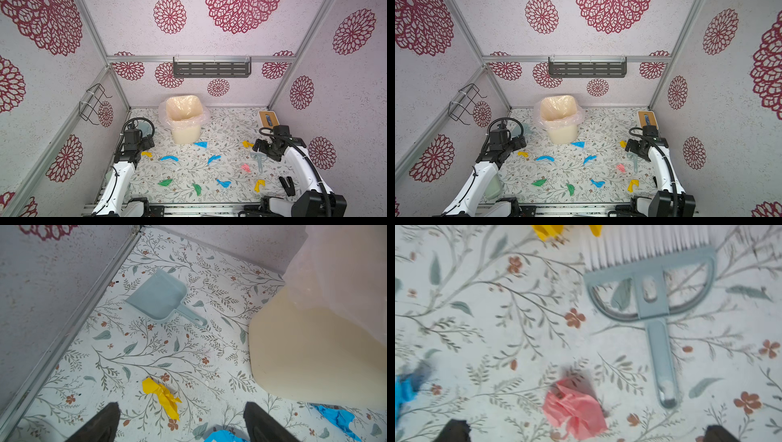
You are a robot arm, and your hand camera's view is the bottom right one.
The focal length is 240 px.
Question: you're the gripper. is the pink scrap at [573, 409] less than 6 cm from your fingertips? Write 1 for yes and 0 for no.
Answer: 0

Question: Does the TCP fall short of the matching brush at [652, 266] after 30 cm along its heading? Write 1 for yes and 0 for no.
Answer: 0

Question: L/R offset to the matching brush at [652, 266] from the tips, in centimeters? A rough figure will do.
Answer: 6 cm right.

